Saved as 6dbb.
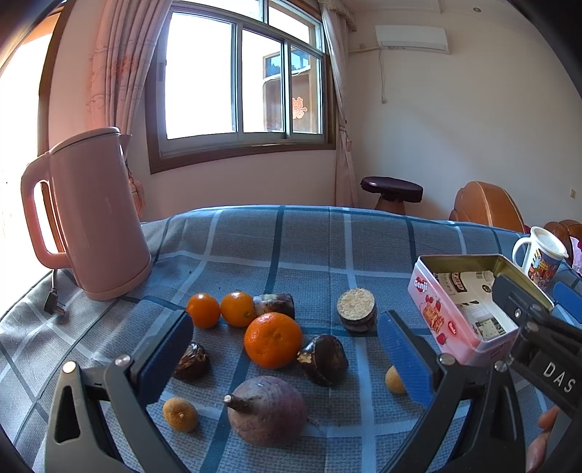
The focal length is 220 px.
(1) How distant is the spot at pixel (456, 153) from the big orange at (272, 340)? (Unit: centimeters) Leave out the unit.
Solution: 252.2
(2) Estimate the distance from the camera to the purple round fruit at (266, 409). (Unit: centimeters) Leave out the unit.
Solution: 10.1
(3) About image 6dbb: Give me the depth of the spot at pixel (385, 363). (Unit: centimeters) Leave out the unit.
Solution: 16.8
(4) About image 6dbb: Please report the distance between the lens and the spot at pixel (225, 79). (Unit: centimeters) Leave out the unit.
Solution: 107.8
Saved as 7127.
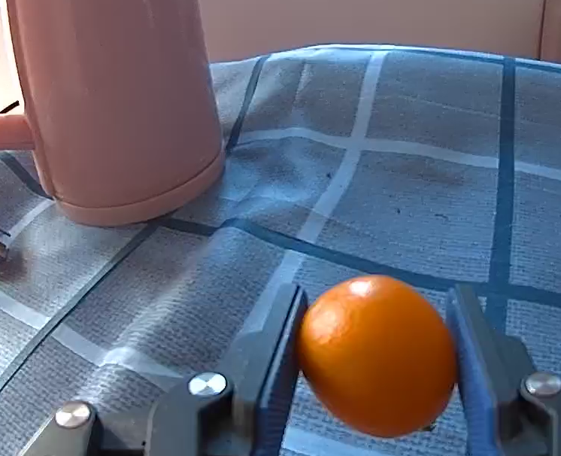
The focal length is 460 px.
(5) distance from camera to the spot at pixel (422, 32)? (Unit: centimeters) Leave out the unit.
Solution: 146.5
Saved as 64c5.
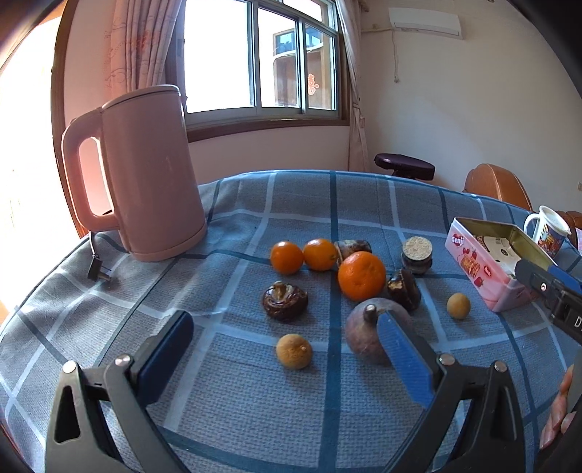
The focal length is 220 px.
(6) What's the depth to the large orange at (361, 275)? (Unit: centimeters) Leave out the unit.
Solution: 19.0
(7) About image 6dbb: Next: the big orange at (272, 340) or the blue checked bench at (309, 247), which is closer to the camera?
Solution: big orange
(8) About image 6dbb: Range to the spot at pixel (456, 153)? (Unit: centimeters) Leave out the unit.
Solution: 161.4
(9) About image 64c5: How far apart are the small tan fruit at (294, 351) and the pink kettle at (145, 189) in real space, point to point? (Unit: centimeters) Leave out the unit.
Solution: 25.1
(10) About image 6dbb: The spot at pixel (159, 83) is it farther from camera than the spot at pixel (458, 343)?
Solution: yes
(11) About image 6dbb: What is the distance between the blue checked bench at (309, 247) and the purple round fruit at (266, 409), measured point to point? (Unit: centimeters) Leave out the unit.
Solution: 24.2
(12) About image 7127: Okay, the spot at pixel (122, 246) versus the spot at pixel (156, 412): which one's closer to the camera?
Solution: spot at pixel (156, 412)
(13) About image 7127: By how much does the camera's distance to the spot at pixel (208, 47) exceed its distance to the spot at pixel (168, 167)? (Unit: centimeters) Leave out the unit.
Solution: 77.8
